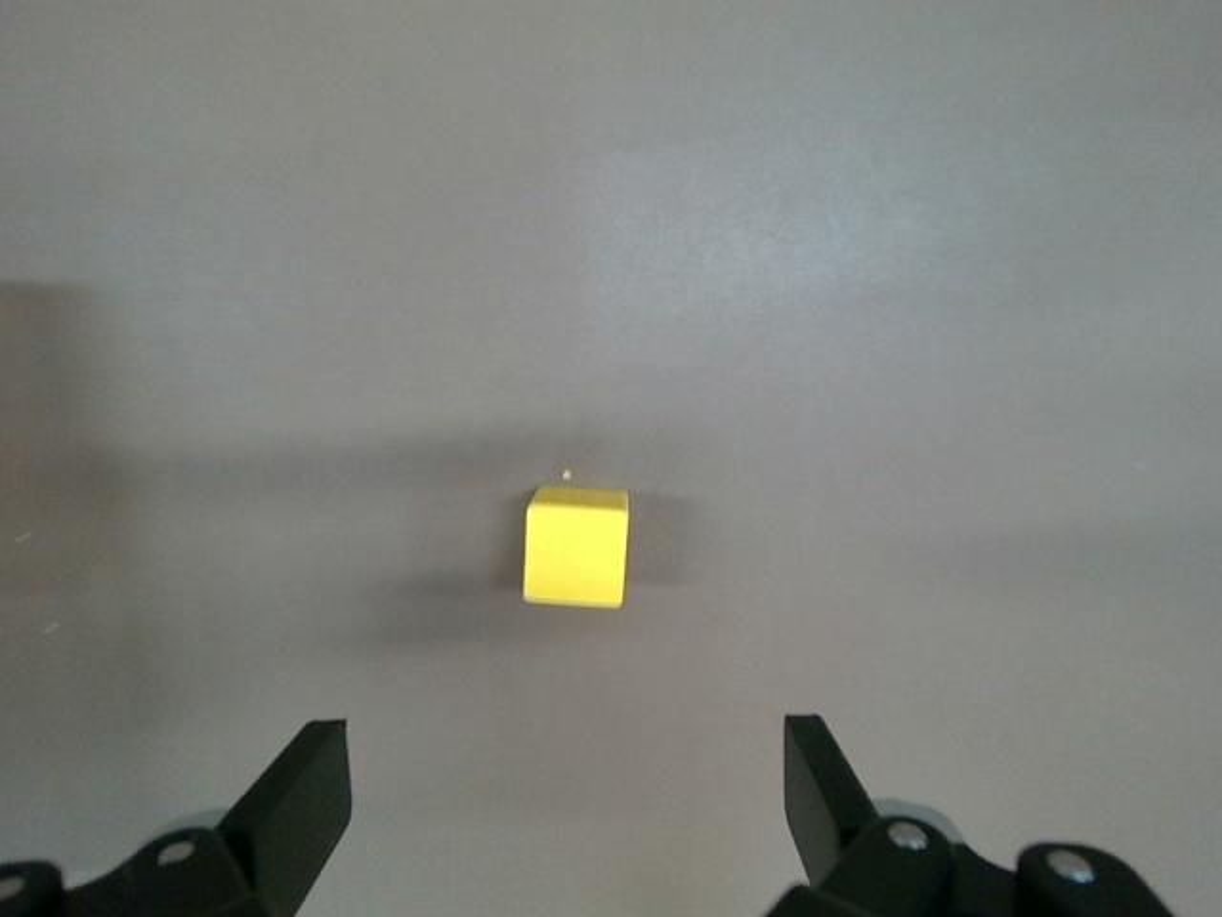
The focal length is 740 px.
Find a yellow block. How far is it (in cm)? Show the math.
Position in the image: (575, 524)
Edge pixels: (526, 543), (626, 548)
Apparent size = √((626 − 526)² + (548 − 543)²) = 100 px
Physical size ≈ 4.7 cm
Distance = focal length × physical size / apparent size = 740 × 4.7 / 100 = 34.8 cm
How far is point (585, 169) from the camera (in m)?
0.374
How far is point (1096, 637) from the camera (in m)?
0.409
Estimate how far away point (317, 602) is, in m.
0.414
